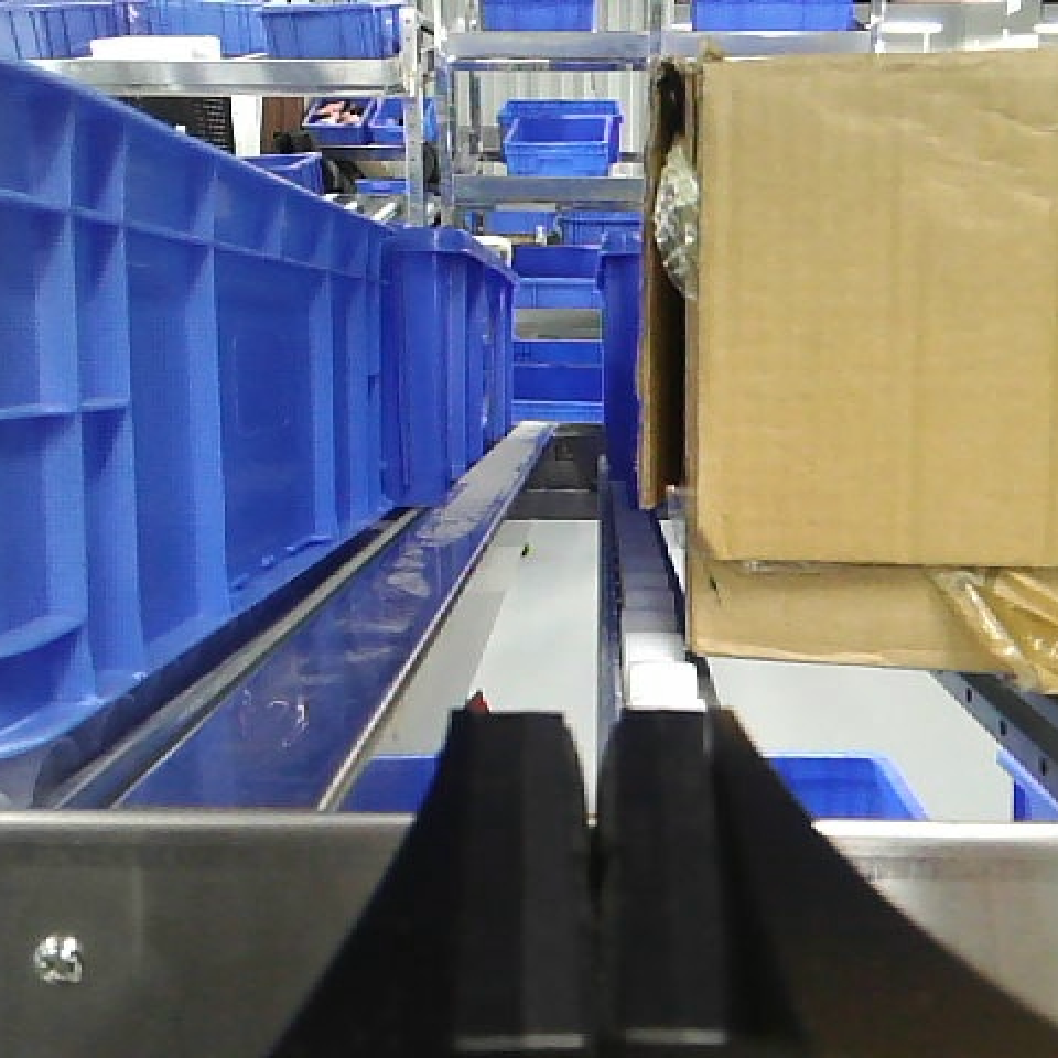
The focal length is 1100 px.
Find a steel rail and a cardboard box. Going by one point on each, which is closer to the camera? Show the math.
Steel rail: at (106, 929), depth ≈ 21.4 cm
Cardboard box: at (964, 331), depth ≈ 33.1 cm
Comparison: 21.4 < 33.1
Closer to the camera: steel rail
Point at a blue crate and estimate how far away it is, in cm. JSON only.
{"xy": [128, 375], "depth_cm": 29.8}
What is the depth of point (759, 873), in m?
0.082
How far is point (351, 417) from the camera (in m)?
0.551
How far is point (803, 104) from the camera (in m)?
0.331
